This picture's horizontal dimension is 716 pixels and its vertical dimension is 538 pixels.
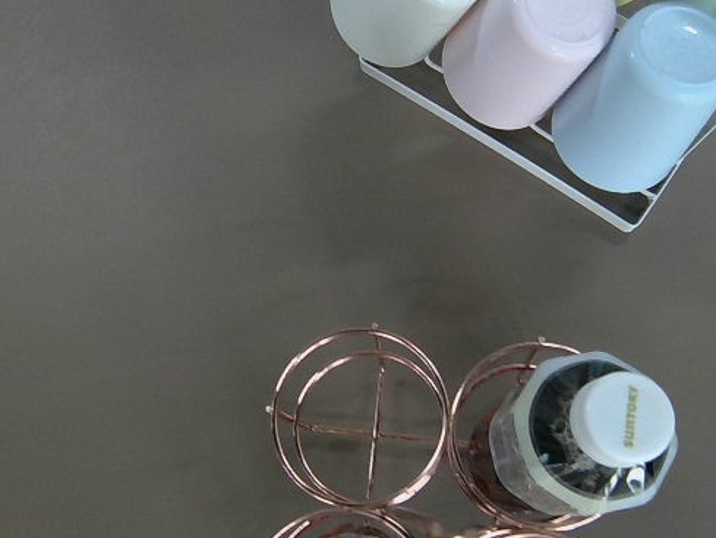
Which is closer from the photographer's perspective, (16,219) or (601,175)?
(601,175)

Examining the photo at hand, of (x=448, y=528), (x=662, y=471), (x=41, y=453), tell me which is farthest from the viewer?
(x=41, y=453)

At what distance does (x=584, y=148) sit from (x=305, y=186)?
200 millimetres

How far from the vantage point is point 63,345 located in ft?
1.587

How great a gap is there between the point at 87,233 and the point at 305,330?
0.175 m

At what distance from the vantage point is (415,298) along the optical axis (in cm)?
47.0

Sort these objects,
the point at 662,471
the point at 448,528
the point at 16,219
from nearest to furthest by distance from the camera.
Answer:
the point at 662,471, the point at 448,528, the point at 16,219

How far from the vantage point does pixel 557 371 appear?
31.5 cm

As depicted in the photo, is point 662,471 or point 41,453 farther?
point 41,453

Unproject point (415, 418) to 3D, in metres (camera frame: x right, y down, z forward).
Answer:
(0.038, 0.100, 0.455)

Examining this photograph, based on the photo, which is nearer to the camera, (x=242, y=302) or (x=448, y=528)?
(x=448, y=528)

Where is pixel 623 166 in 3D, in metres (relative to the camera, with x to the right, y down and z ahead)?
(0.147, -0.057, 0.374)

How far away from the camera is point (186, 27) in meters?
0.524

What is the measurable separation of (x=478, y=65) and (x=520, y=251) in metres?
0.142

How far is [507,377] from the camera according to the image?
17.93 inches

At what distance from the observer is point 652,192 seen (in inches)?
18.20

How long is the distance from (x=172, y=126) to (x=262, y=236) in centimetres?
11.1

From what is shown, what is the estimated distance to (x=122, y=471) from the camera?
0.464 metres

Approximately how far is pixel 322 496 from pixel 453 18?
0.305 m

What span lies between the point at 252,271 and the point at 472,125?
0.187 metres

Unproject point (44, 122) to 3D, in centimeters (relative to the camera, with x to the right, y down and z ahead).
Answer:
(-23.6, -11.0, 51.8)

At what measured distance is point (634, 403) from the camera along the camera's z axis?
0.280 meters

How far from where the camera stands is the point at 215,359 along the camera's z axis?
1.552ft
